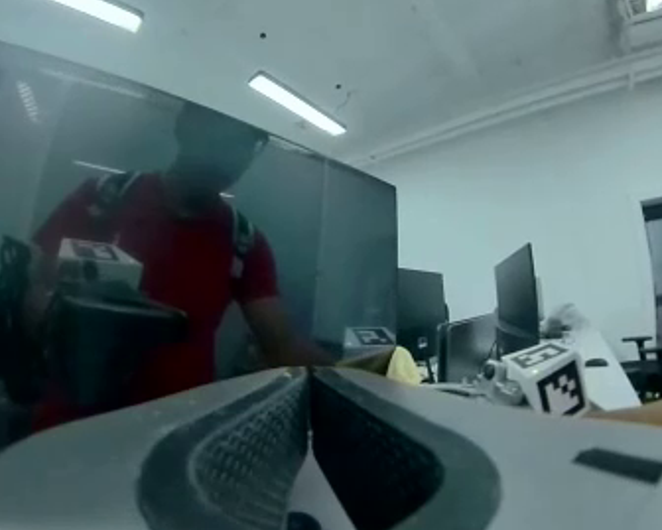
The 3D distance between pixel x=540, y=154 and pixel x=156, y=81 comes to 4.07 m.
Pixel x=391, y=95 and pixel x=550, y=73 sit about 1.88 m from each other.
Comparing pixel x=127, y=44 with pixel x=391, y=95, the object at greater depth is pixel x=391, y=95.
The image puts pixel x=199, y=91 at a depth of 2.75 m.
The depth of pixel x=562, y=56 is 2.25 m.
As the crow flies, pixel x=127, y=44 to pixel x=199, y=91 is 0.94 m.
